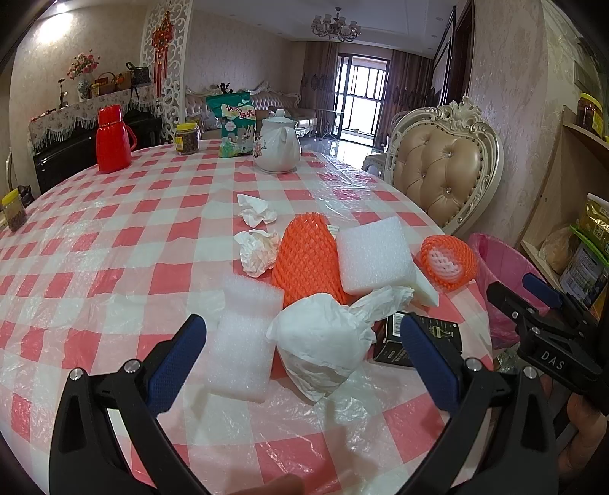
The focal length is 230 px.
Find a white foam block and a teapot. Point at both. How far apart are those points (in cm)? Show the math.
White foam block: pixel (373, 255), depth ≈ 20.8 cm
Teapot: pixel (278, 146), depth ≈ 52.7 cm
Offset in the image plane ≈ 28.5 cm
Depth offset = 52.7 - 20.8 = 31.9 cm
Total distance = sqrt(offset in the image plane^2 + depth offset^2) = sqrt(28.5^2 + 31.9^2) = 42.8 cm
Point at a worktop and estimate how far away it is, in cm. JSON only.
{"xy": [114, 236], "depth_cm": 31.4}
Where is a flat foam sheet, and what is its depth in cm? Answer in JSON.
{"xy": [244, 354], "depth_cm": 16.8}
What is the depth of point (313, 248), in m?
0.236
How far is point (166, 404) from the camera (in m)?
0.062
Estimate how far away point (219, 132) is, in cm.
253.2
